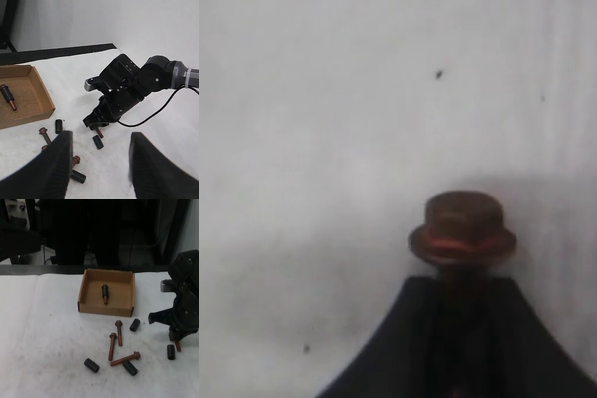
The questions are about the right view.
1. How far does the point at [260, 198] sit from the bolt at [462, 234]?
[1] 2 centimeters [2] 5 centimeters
[2]
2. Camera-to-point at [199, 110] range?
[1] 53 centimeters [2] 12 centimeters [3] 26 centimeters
[2]
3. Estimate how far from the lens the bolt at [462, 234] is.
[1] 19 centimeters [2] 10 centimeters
[2]
